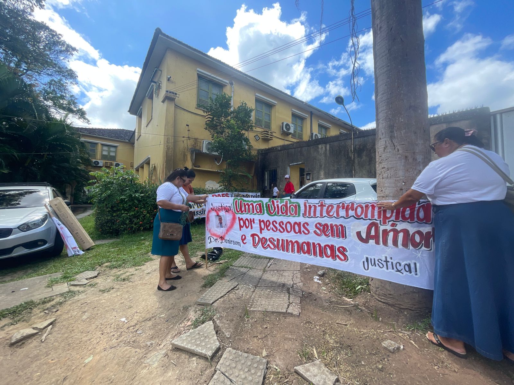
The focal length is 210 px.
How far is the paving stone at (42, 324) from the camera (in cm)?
230.7
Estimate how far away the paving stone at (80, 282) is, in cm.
332.4
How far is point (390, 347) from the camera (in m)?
1.714
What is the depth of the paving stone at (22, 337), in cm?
212.5
